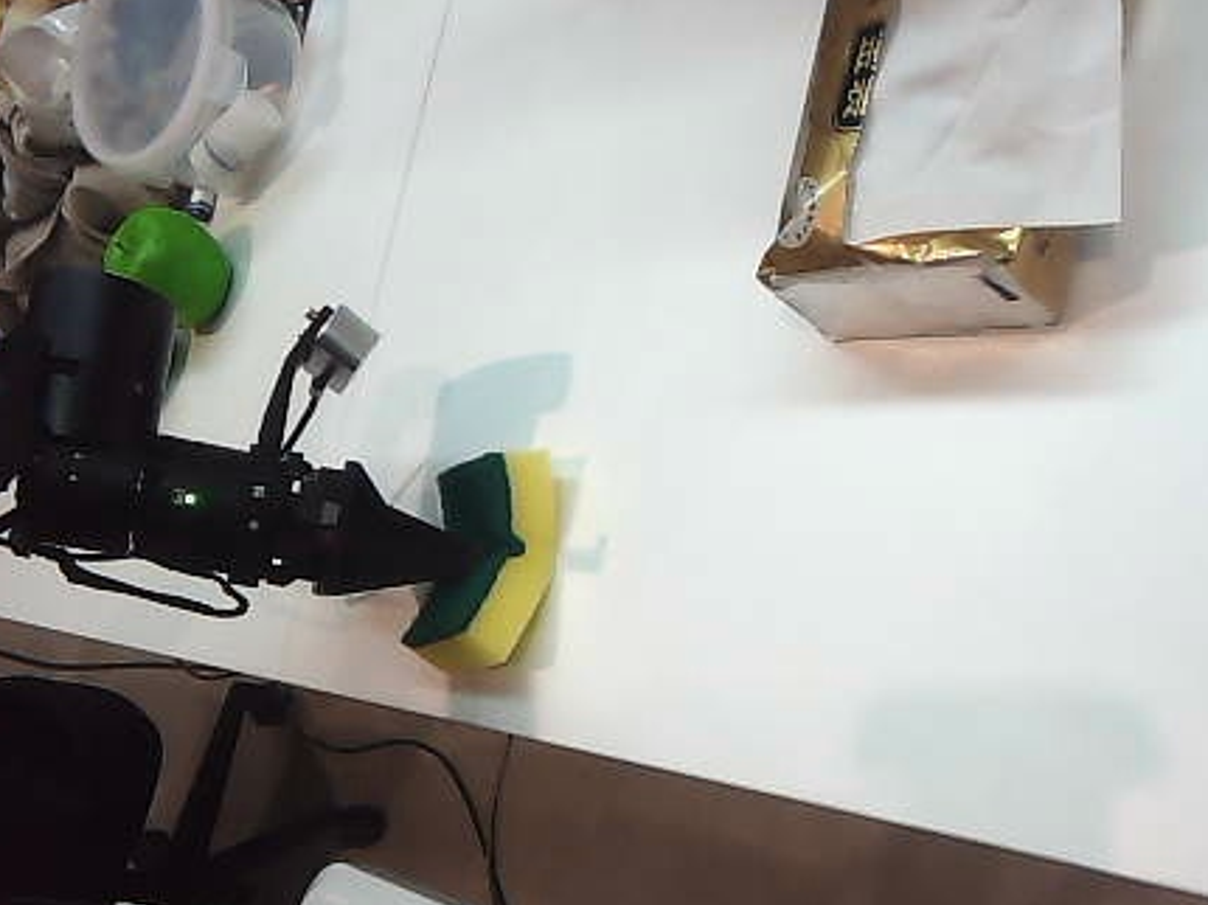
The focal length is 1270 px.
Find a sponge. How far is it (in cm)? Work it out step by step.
Location: (498, 577)
Edges: (464, 671), (514, 451)
Size in the image = √((514 − 464)² + (671 − 451)²) = 226 px
True size ≈ 10.8 cm
Depth = focal length × true size ÷ size in the image = 1270 × 10.8 ÷ 226 = 60.7 cm
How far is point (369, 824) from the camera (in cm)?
192.6
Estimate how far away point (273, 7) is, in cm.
89.1
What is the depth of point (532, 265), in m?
0.661
